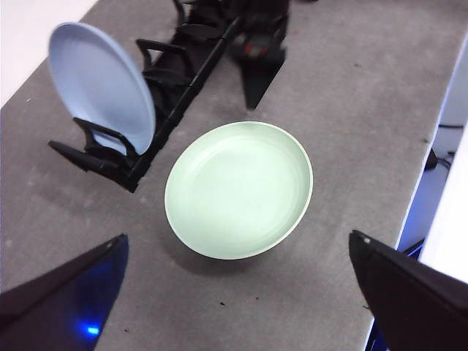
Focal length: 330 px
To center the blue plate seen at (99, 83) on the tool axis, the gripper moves 20.6 cm left and 2.7 cm up.
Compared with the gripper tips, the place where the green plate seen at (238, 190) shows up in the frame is higher.
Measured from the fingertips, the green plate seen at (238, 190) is 32.1 cm away.
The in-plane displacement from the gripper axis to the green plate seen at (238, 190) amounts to 0.2 cm left and 10.6 cm down.
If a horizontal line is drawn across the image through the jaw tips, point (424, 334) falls below it.
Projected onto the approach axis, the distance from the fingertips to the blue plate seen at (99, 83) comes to 39.0 cm.
